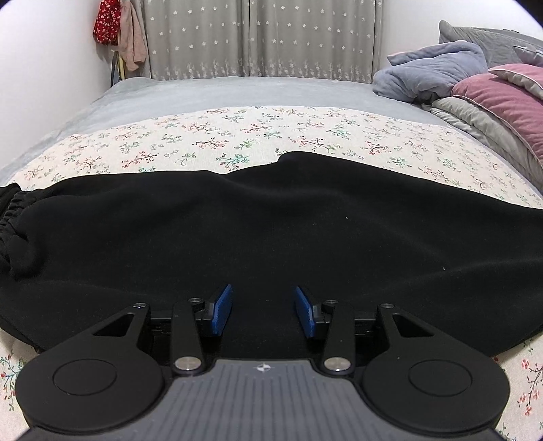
### Find the distance between the spot at x=438, y=120 and the camera. Reply in plain English.
The spot at x=438, y=120 has a depth from the camera of 25.5 inches.

### what's the real distance the spot at x=367, y=370 to the spot at x=263, y=256
Reply in plain English.
Going straight from the spot at x=367, y=370 to the spot at x=263, y=256 covers 4.7 inches.

### The spot at x=438, y=120 from the spot at x=148, y=290, distance? Reply in plain English.
The actual distance between the spot at x=438, y=120 and the spot at x=148, y=290 is close to 37.0 inches.

### Am I right that the spot at x=263, y=256 is closer to the camera than the spot at x=367, y=103, or not? Return a boolean.
True

### Estimate how far the spot at x=367, y=103 lies from the spot at x=241, y=53 in the physical scene. Reply in plain English.
The segment joining the spot at x=241, y=53 and the spot at x=367, y=103 has a length of 63.7 inches.

